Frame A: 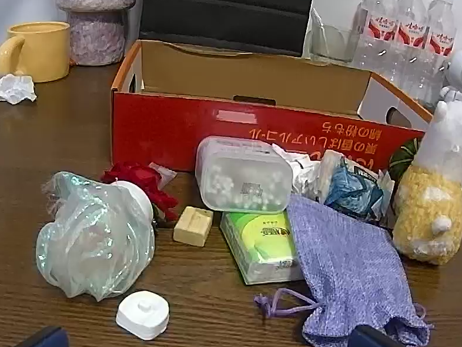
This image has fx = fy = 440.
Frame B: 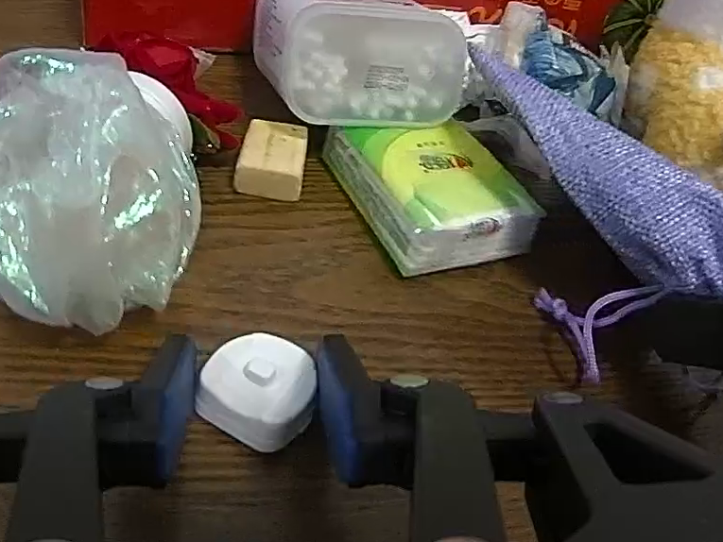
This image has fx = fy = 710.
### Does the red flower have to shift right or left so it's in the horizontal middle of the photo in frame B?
right

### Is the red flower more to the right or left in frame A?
left

